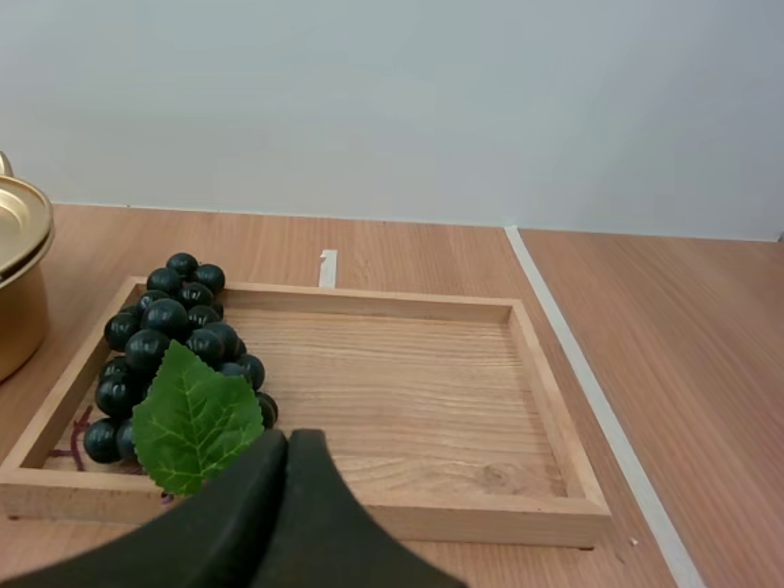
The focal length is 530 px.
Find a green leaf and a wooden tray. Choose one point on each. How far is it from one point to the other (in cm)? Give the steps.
Green leaf: pixel (196, 419), depth ≈ 22.1 cm
Wooden tray: pixel (456, 385), depth ≈ 30.4 cm
Difference in the image plane ≈ 12.5 cm
Depth difference = 30.4 - 22.1 = 8.3 cm
Distance = √(difference in the image plane² + depth difference²) = √(12.5² + 8.3²) = 15.0 cm
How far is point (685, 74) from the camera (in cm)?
41.2
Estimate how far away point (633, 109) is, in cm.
42.8
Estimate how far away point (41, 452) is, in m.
0.242
